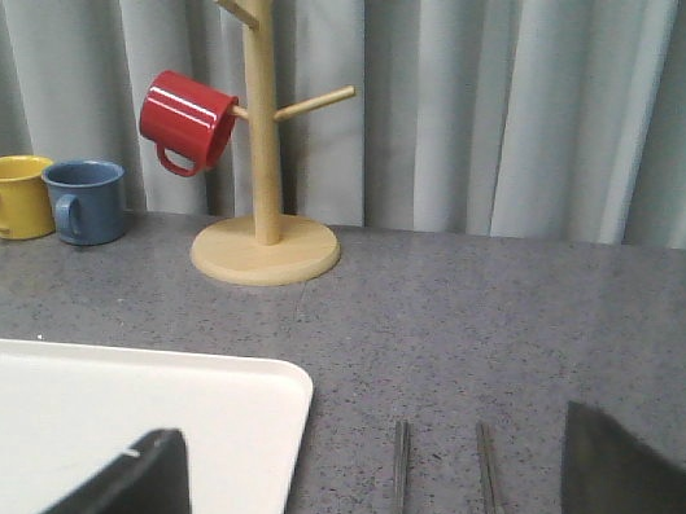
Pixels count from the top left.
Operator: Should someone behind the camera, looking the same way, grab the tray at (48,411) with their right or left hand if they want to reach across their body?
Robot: right
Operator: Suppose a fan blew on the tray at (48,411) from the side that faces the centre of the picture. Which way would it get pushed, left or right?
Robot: left
